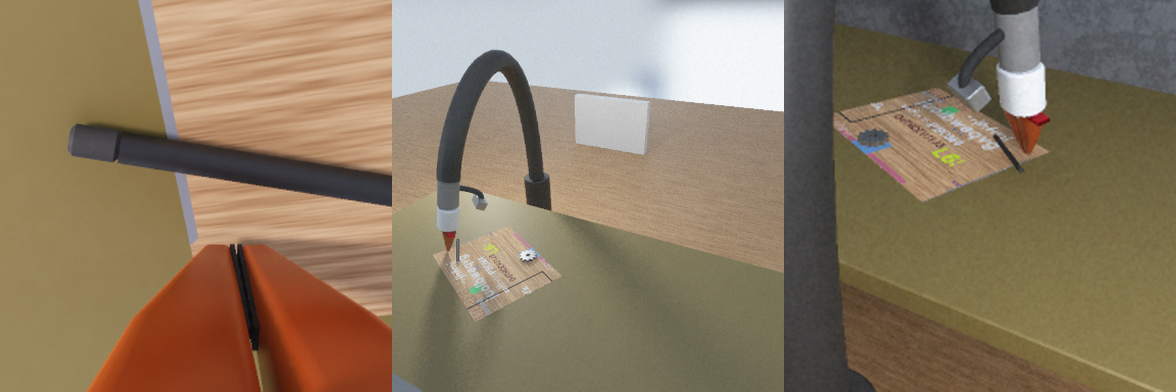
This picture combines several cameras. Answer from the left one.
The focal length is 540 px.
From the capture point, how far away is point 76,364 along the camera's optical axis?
0.549ft

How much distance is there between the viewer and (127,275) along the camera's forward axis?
0.144 metres

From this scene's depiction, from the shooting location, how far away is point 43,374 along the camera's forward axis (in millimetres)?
170

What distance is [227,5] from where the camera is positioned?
0.099 metres

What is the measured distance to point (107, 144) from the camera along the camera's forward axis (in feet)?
0.361

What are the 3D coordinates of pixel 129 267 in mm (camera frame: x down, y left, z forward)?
(19, 18, 142)

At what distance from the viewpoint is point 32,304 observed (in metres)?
0.150

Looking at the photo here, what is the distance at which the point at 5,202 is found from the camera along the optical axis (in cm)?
12.7

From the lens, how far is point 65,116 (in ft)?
0.372

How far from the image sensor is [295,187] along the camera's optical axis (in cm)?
11.7
